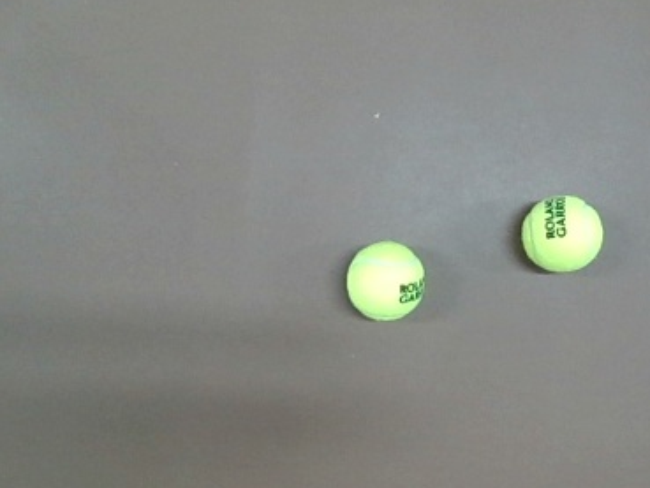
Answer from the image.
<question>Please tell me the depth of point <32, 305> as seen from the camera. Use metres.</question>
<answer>0.643 m</answer>
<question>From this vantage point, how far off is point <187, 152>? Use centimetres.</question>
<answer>63.3 cm</answer>
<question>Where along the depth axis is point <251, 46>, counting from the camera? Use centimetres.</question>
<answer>62.8 cm</answer>
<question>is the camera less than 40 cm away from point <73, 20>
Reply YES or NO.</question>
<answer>NO</answer>
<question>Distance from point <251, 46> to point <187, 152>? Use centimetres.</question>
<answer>11.0 cm</answer>
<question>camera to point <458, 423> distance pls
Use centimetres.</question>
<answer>61.5 cm</answer>
